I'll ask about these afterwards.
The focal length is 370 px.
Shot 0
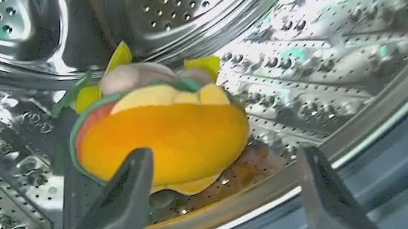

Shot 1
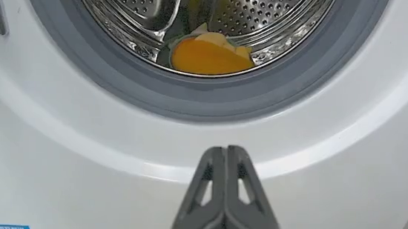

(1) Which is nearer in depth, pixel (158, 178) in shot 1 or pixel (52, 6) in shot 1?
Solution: pixel (52, 6) in shot 1
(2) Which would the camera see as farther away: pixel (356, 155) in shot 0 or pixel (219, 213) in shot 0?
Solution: pixel (219, 213) in shot 0
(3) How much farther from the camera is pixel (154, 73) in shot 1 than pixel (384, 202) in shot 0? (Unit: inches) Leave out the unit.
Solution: 12
